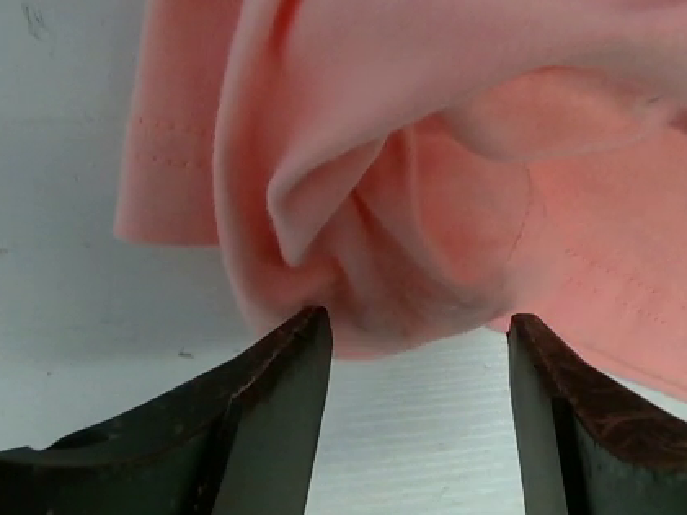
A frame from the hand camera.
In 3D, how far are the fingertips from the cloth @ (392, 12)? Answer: Approximately 81 mm
